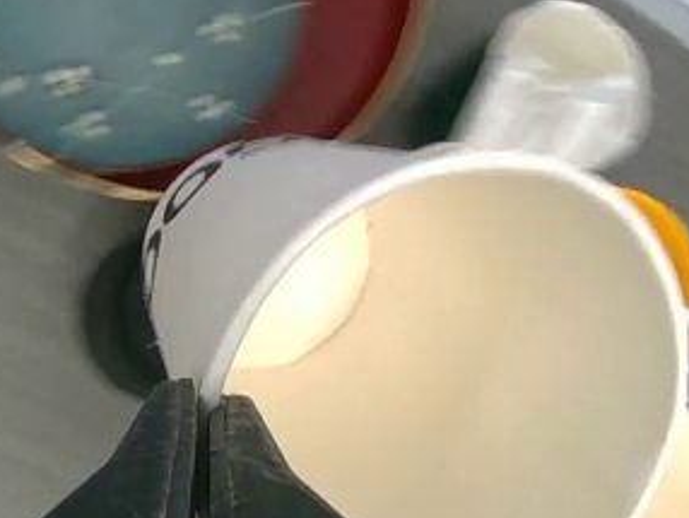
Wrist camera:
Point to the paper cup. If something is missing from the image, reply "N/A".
x=456, y=369
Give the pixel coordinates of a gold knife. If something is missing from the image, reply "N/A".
N/A
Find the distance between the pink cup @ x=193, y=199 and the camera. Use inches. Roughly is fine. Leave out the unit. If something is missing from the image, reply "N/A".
N/A
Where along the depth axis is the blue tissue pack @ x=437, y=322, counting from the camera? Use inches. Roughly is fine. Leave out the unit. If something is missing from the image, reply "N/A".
N/A
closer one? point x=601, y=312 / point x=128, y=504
point x=128, y=504
